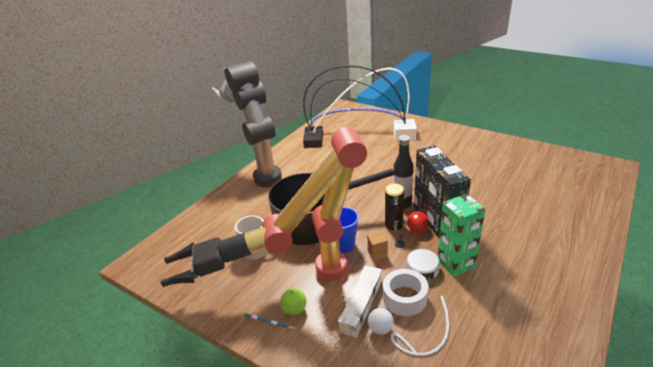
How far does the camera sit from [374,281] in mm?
1062

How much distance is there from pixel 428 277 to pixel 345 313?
243 millimetres

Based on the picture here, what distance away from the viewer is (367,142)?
169.5cm

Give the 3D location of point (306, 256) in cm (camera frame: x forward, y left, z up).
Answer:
(121.3, 5.6, -19.9)

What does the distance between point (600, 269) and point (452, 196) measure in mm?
419

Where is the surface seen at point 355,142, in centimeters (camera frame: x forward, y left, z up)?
(92.0, -6.1, 8.6)

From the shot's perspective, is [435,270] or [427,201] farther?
[427,201]

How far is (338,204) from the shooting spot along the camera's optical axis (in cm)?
101.3

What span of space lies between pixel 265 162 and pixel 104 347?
1.348 m

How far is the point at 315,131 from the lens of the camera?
1716mm

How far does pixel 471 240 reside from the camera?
3.473 ft

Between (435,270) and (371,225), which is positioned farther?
(371,225)

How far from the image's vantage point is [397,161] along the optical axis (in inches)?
50.15

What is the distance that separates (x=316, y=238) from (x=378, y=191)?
11.97 inches

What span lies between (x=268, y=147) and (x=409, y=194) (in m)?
0.477

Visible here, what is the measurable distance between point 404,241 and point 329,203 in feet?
1.041

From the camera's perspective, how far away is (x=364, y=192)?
143.2 cm

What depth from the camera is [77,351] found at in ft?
6.873

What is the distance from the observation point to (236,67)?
4.429 ft

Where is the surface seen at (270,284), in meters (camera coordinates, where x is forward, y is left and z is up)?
(1.137, 0.144, -0.260)
